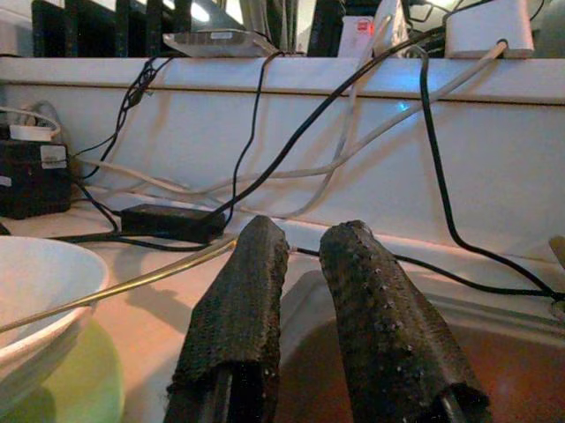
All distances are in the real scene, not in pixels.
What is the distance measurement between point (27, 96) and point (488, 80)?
2.309ft

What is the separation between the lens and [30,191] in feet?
1.661

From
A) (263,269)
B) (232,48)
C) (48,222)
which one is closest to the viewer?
(263,269)

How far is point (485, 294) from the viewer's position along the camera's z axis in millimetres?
363

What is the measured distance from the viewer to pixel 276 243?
0.091m

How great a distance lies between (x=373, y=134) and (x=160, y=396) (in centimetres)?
30.2

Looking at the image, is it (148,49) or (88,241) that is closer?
(88,241)

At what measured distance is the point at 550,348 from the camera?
310 mm

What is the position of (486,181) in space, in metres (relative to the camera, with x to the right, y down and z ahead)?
(0.221, -0.028, 0.377)

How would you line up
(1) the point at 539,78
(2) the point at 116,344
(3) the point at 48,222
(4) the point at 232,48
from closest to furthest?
(2) the point at 116,344 → (1) the point at 539,78 → (4) the point at 232,48 → (3) the point at 48,222

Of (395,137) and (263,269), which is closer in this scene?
(263,269)

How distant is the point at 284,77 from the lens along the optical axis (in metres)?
0.422

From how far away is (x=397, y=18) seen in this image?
0.387 m

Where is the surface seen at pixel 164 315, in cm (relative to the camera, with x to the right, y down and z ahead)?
(-9.3, 8.6, 28.2)

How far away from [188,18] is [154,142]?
19.0cm

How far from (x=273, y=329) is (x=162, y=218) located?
0.439 m

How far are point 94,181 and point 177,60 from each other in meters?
0.254

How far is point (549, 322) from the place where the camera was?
0.323m

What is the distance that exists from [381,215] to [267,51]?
0.794 feet

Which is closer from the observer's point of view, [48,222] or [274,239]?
[274,239]

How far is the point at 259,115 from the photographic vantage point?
459 millimetres

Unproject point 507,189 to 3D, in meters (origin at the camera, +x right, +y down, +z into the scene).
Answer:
(0.241, -0.019, 0.374)

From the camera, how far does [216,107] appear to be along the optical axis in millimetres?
481
